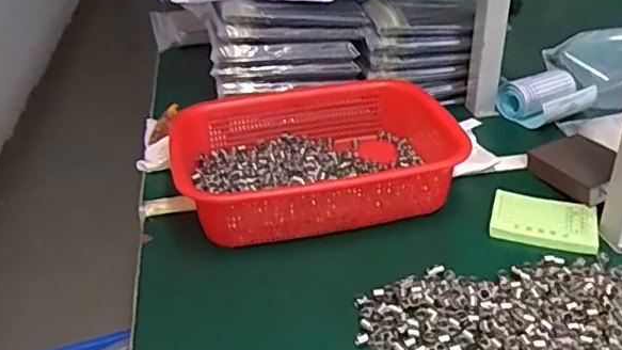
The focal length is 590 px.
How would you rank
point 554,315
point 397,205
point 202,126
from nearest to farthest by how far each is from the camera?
point 554,315 → point 397,205 → point 202,126

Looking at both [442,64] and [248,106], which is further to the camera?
[442,64]

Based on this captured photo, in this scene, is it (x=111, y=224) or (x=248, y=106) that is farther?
(x=111, y=224)

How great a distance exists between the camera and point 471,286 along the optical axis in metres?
0.497

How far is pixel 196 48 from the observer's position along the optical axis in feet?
3.760

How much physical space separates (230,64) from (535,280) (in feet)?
1.470

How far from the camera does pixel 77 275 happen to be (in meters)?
2.075

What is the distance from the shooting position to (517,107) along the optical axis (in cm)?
78.7

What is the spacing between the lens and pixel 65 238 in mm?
2066

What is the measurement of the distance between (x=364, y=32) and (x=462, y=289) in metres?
0.416

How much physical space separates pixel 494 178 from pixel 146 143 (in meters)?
0.413

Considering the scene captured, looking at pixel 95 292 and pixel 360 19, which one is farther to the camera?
pixel 95 292

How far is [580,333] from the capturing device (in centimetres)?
44.7

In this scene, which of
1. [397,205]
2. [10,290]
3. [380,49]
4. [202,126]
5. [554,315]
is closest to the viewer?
[554,315]

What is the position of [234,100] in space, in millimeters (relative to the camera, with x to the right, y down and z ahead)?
(-90, -87, 694)

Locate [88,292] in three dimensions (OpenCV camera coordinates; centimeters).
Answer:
(-76.9, 40.5, 207.0)

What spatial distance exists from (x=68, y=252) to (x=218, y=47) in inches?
61.84

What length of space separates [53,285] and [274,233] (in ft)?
5.729

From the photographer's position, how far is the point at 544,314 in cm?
46.6

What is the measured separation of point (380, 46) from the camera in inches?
29.74

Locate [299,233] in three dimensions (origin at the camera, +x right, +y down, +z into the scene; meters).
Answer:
(-0.011, 0.055, 0.568)

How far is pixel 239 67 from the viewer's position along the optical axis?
0.762 metres

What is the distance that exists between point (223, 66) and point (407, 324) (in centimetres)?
42.6
